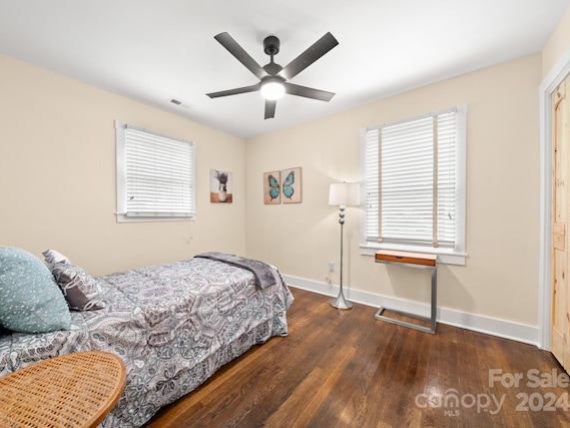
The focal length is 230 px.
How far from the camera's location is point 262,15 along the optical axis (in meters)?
1.71

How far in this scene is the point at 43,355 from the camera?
1.04 metres

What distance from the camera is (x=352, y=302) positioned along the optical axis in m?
3.23

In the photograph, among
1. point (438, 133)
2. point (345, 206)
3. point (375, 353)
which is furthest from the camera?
point (345, 206)

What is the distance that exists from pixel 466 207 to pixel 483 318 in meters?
1.12

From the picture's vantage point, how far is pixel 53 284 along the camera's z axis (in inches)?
48.4

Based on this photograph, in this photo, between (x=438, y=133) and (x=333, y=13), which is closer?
(x=333, y=13)

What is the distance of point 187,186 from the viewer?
3.45 m

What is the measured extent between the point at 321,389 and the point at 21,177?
316 centimetres

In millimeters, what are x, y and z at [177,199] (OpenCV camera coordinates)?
(-1574, -203, 3323)

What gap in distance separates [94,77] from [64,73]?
262 mm

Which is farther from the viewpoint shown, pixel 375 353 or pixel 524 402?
pixel 375 353

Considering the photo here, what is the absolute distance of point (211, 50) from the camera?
204 cm

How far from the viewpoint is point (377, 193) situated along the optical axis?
10.1 feet

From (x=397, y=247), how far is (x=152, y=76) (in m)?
3.36

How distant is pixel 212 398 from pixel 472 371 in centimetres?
194

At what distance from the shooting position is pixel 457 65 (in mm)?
2394

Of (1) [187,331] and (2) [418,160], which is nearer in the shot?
(1) [187,331]

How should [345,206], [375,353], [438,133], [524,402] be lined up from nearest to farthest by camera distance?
[524,402] → [375,353] → [438,133] → [345,206]

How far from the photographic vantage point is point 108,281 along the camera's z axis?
197cm

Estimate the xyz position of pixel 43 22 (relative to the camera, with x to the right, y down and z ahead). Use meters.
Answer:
(-1.82, -1.44, 1.65)

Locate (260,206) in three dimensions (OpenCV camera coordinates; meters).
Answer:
(-0.45, -0.12, 4.22)

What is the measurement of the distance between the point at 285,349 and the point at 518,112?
3072 mm
